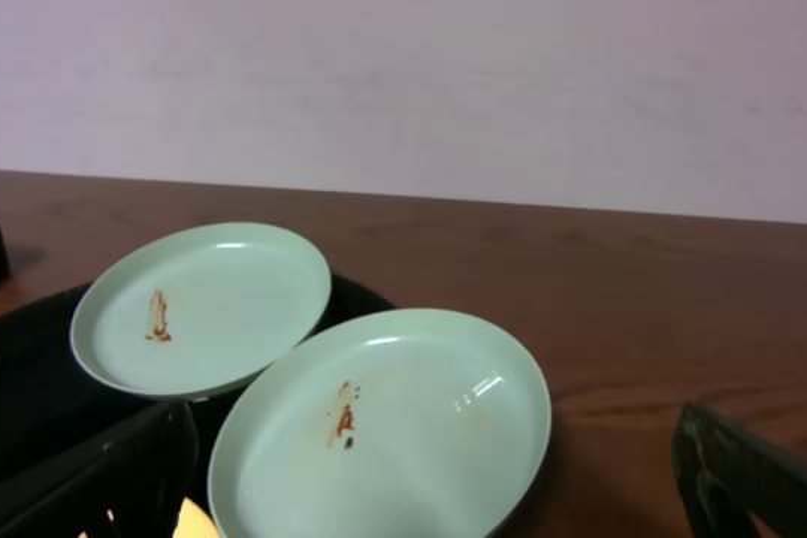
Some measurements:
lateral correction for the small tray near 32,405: left
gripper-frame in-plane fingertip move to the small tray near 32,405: left: 26.4 cm and down: 14.5 cm
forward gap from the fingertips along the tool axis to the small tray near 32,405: 17.8 cm
